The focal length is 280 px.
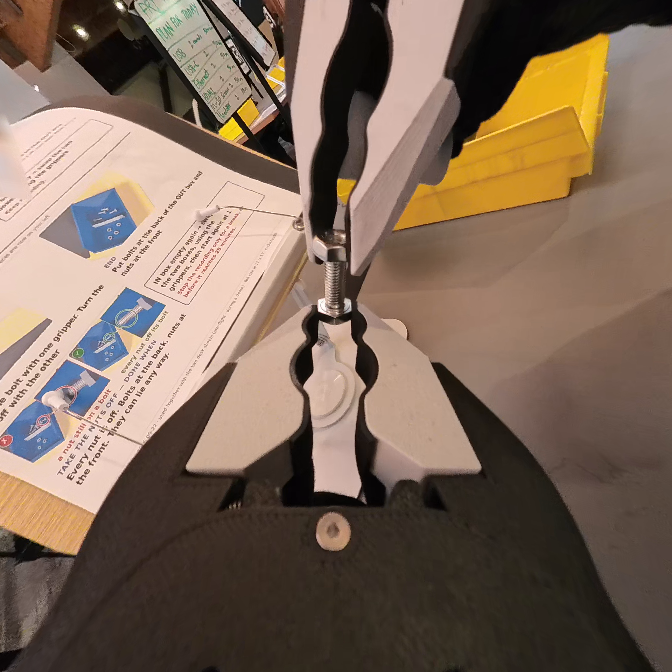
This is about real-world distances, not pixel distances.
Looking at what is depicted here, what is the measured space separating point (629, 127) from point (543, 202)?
115mm

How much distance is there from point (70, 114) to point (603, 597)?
0.458 meters

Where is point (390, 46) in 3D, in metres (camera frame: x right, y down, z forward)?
(0.017, -0.092, 0.090)

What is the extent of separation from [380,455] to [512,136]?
1.107ft

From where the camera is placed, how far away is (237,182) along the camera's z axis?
267 millimetres

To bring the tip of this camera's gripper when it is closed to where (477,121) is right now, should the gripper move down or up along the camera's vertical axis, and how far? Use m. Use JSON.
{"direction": "up", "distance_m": 0.067}

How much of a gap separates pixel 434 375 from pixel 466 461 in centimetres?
3.0

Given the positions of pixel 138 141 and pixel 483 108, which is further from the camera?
pixel 138 141

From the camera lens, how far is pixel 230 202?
0.849 feet

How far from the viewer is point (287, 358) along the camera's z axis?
0.315 ft

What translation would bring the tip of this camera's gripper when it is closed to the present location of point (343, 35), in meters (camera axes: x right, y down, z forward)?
(0.003, -0.090, -0.053)

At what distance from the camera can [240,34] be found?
1.005 meters

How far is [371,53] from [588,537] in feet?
0.945

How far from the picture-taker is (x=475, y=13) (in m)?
0.075

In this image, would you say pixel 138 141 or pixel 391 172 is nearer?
pixel 391 172

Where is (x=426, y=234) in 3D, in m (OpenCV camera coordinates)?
(0.132, -0.148, 0.411)

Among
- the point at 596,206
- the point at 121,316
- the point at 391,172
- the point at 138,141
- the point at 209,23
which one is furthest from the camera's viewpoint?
the point at 209,23

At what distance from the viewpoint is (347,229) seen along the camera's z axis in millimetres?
108

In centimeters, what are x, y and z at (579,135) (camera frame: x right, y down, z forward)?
(21.7, -17.9, 25.2)

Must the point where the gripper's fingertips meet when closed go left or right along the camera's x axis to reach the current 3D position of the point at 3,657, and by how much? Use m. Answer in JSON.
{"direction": "left", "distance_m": 1.163}

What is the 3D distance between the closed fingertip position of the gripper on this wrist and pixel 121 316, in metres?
0.173

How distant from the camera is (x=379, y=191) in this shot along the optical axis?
9.8 centimetres

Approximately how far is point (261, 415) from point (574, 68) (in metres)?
0.539

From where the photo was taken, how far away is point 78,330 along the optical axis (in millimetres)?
205

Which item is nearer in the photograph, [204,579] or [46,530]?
[204,579]

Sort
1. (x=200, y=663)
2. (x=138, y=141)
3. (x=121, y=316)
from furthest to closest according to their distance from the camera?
(x=138, y=141)
(x=121, y=316)
(x=200, y=663)

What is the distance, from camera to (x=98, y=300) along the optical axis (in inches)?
8.41
